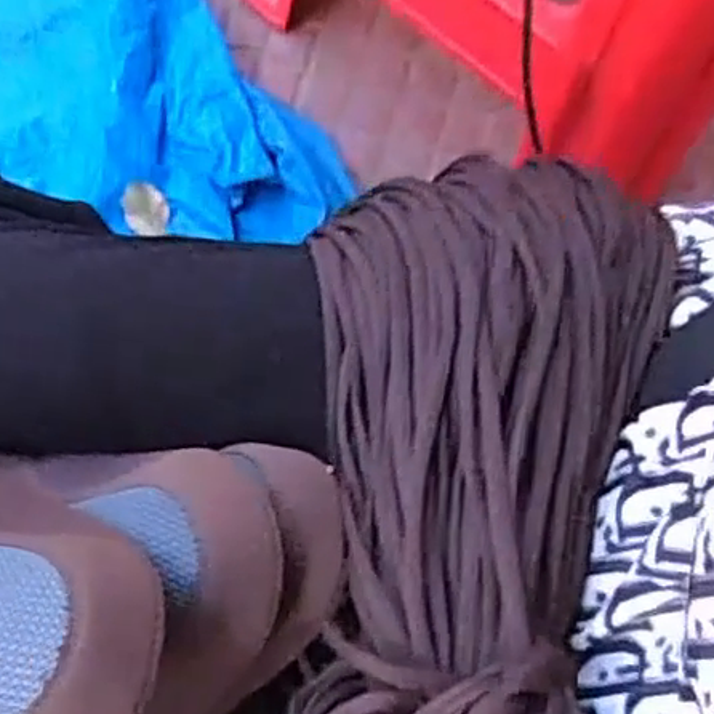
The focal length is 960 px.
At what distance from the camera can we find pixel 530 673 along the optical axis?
11.64 inches

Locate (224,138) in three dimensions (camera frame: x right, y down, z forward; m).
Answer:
(-0.111, -0.174, 0.799)

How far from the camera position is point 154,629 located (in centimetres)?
28.5

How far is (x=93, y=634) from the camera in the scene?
273 mm

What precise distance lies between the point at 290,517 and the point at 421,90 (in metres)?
0.572

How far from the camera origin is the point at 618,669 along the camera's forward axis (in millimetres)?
319

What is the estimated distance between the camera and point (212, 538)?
12.26 inches

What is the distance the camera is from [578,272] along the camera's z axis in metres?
0.360

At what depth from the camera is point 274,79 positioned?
84.6 centimetres

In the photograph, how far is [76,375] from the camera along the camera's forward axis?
37.4 centimetres

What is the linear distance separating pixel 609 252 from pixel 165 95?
522 mm

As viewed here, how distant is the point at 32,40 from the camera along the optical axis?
805 mm

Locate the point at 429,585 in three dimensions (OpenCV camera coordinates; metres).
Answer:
(0.023, 0.075, 0.315)

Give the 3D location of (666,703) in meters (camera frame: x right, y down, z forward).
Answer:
(0.092, 0.106, 0.300)
